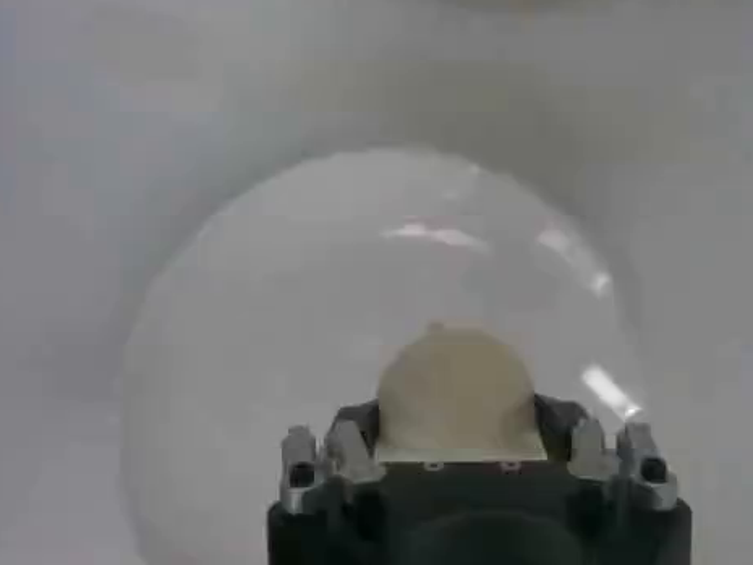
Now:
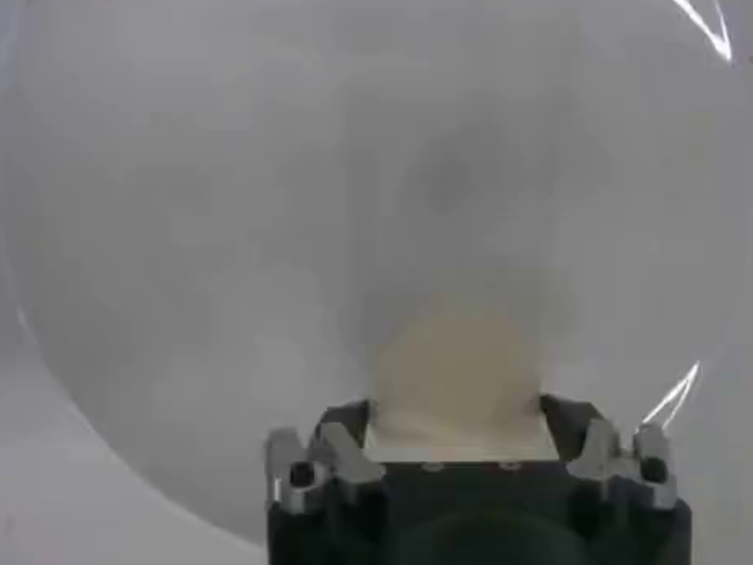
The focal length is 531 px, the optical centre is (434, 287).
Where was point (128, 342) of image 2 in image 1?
[184, 506]
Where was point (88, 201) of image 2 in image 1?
[173, 410]
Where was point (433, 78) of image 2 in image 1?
[413, 333]
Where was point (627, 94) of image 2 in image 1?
[550, 346]
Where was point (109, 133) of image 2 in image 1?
[194, 367]
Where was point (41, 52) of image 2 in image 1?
[161, 319]
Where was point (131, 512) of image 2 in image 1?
out of view
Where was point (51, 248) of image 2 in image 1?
[144, 441]
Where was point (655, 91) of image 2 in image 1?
[570, 344]
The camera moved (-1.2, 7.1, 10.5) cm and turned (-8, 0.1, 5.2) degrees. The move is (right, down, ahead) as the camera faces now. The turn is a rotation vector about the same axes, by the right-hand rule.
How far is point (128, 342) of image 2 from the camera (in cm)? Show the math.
In image 1: (184, 506)
Lens distortion: small
Corrected for the turn = (184, 506) rotated by (8, -0.1, -5.2) degrees = (212, 444)
Parallax in y = 444 − 342 = 102 px
Pixels from centre = 444 − 287 = 157 px
Depth = (focal length × move down − pixels from centre × move ahead) / parallax = (531 × 7.1 − 157 × 10.5) / 102 = (3770.1 − 1648.5) / 102 = 2121.6 / 102 = 20.8 cm
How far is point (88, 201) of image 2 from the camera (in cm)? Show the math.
In image 1: (173, 410)
Lens distortion: small
Corrected for the turn = (173, 410) rotated by (8, -0.1, -5.2) degrees = (187, 356)
Parallax in y = 356 − 201 = 155 px
Pixels from centre = 356 − 287 = 69 px
Depth = (focal length × move down − pixels from centre × move ahead) / parallax = (531 × 7.1 − 69 × 10.5) / 155 = (3770.1 − 724.5) / 155 = 3045.6 / 155 = 19.6 cm
